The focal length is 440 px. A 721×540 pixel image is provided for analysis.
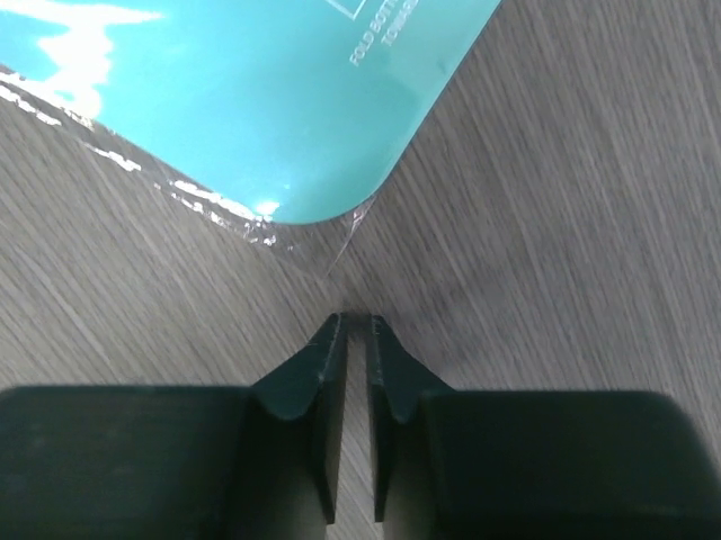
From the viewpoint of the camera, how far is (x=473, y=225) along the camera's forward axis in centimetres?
14.5

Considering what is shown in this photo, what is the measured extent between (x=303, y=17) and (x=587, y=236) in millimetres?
114

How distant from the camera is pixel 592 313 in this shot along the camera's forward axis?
0.157 metres

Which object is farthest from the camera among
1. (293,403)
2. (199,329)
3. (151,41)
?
(199,329)

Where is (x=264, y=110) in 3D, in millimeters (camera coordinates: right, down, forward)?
(-29, -47, 130)

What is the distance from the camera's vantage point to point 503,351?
0.517 feet

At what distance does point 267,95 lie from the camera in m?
0.129

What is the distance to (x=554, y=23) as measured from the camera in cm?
13.2

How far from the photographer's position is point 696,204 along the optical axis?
0.492 feet

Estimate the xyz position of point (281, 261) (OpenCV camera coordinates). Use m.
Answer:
(-0.026, -0.003, 0.143)

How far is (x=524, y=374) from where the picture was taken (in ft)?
0.526

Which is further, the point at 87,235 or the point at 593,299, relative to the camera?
the point at 593,299

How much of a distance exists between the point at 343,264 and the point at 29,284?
0.325 feet

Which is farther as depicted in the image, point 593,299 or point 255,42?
point 593,299

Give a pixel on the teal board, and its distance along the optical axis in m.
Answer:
[260, 101], 0.129 m

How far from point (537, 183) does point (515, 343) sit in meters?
0.056

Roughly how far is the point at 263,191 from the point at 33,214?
7.0cm

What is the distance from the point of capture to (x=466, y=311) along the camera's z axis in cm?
15.2
